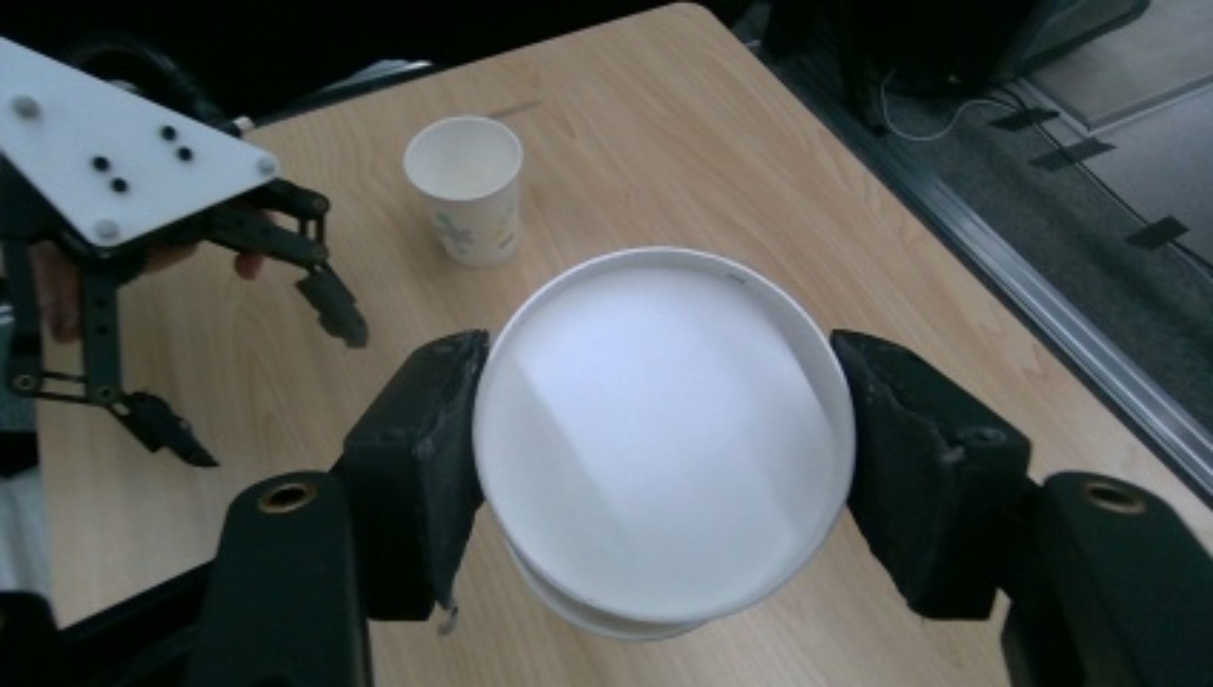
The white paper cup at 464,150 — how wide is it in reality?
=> approx. 6.6cm
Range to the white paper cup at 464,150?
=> approx. 40.8cm
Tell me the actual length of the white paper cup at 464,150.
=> approx. 9.2cm
